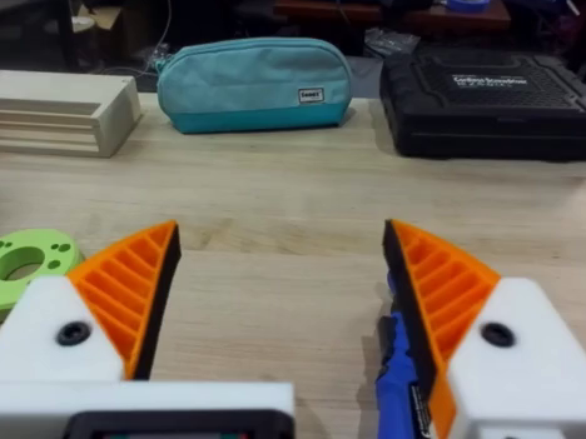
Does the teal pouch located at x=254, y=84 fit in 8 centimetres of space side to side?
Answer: Nope
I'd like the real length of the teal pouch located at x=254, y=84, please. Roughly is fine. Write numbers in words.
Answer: Twenty-four centimetres
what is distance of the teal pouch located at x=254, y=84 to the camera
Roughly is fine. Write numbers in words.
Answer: Fifty-four centimetres
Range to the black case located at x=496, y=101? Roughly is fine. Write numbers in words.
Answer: Forty-nine centimetres
